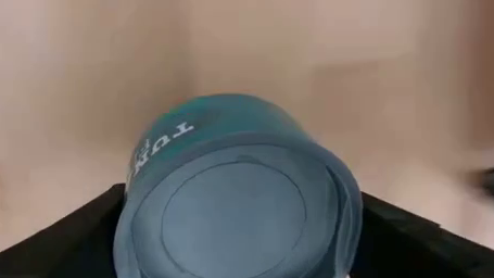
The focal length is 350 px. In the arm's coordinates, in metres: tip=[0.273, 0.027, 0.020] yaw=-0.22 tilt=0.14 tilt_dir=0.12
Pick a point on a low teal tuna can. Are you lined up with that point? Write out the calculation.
Low teal tuna can: at (236, 223)
Where the gripper would land: (235, 195)
Offset right in the picture ≈ -0.003 m
Offset up in the picture ≈ 0.001 m
Picture right, in the arm's axes = (cos(yaw), sin(yaw)) = (cos(-0.22), sin(-0.22)) = (0.976, -0.218)
Picture up, in the arm's axes = (-sin(yaw), cos(yaw)) = (0.218, 0.976)
Move = offset right × picture right + offset up × picture up = -0.003 × (0.976, -0.218) + 0.001 × (0.218, 0.976) = (-0.003, 0.002) m
Target = tip + move = (0.273, 0.027) + (-0.003, 0.002) = (0.270, 0.029) m
Length of the move = √((-0.003)² + 0.002²) = 0.004 m
Lined up (within 0.02 m)? 0.004 < 0.02, so yes
